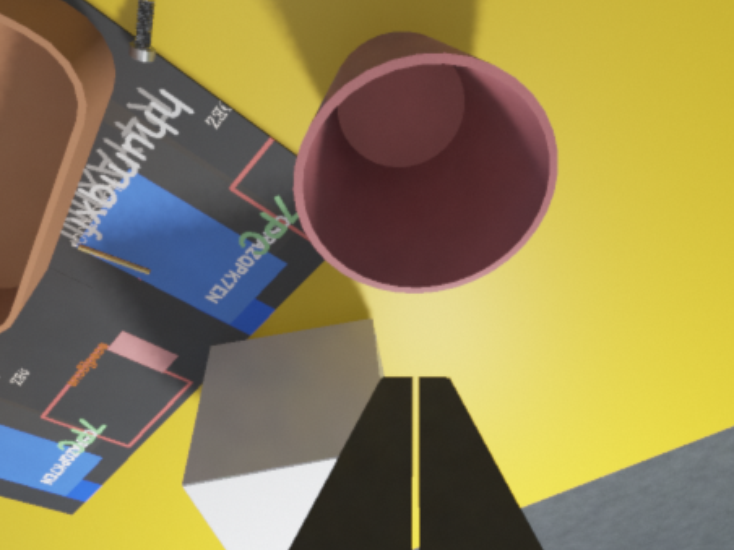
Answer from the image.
Query: By how much, and which way, is the bolt off to the side of the gripper?
Result: Left: 10.5 centimeters.
Query: Forward distance along the gripper's pointing direction, fingertips to the bolt?
Result: 14.2 centimeters.
Query: How should I move, left or right, to get my gripper in line with the box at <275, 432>?
Result: Left.
Query: From the wrist camera view, is the driver bit on the gripper's left side? Yes or no?
Result: Yes.
Query: Before approaching the spot at <43, 132>, how far must I move horizontally and vertically to be lined up?
Result: Left: 15.8 centimeters, up: 1.8 centimeters.
Query: Which is closer, the spot at <697, 289> or the cup, to the gripper fingertips?
Result: The cup.
